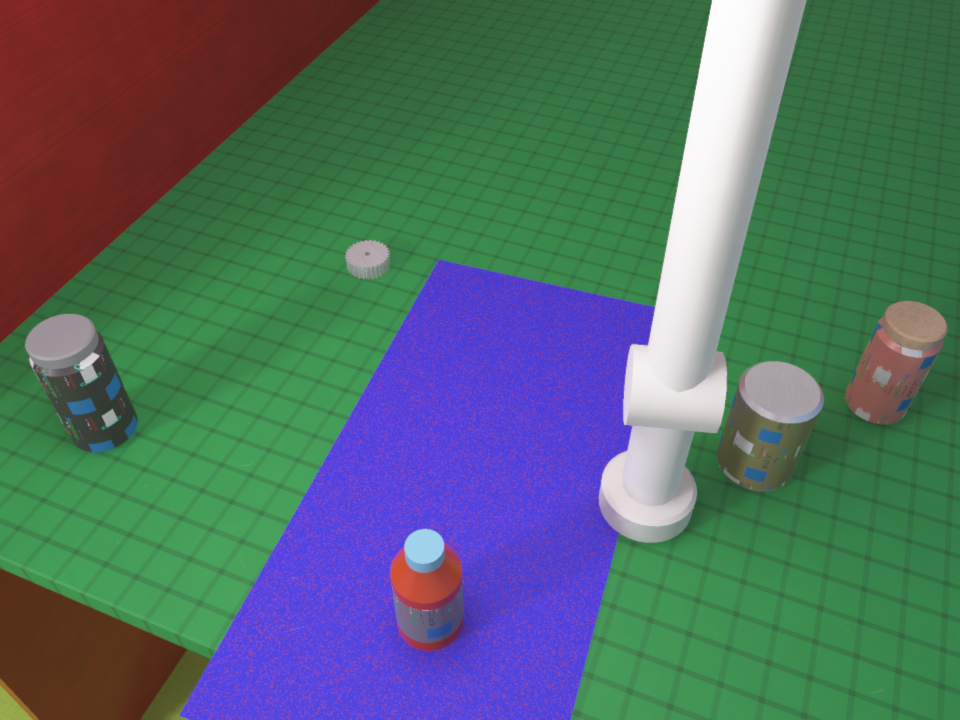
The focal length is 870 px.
> How do the gear near (368, 259) and the can near (769, 425) compare, which is closer to the camera?
The can.
> What distance separates the jar near (81, 382) from the camera (inches)? Spell it out.
Thirty-one inches.
> Camera-to-surface at (250, 442) range (inches)? Spell it out.
Thirty-four inches.
> Estimate depth: the surface at (367, 65). Give it in inches. Spell it out.
Fifty-five inches.
> Find the depth of the surface at (218, 631). Give it in inches. Spell it out.
Twenty-nine inches.
